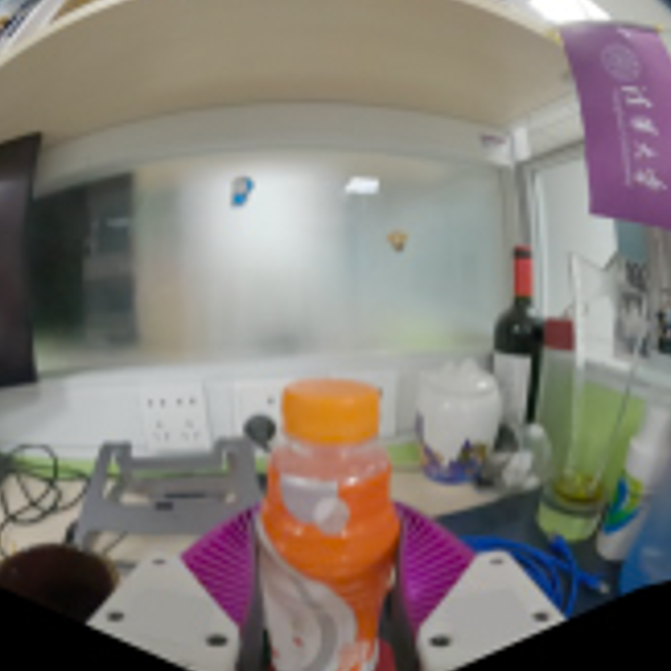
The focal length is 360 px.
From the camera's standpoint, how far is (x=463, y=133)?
16.43 inches

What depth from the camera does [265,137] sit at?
382 millimetres

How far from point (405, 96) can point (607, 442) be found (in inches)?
17.04

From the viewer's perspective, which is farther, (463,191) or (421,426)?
(463,191)

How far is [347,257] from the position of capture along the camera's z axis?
434 millimetres

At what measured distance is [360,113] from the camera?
39.2 cm

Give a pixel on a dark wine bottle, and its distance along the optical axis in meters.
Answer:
(520,335), 0.390 meters

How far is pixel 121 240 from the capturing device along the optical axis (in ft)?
1.24

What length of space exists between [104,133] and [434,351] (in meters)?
0.53

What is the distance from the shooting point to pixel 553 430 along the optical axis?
13.01 inches

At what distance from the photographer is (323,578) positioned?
0.09 m

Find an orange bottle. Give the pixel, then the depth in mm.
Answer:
(327, 524), 96 mm

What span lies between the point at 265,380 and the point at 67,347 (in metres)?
0.28

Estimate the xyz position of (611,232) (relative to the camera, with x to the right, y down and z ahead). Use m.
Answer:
(0.312, -0.124, 0.301)

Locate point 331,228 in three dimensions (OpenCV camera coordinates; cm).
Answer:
(-0.4, -13.1, 42.5)

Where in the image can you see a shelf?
(232, 51)

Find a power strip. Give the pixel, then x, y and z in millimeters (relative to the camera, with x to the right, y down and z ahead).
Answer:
(174, 417), at (-189, 95, 387)

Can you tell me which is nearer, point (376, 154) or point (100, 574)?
point (100, 574)

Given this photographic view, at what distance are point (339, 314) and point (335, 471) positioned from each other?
0.35 m

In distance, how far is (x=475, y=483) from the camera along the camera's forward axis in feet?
1.26

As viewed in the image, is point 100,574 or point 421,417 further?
point 421,417
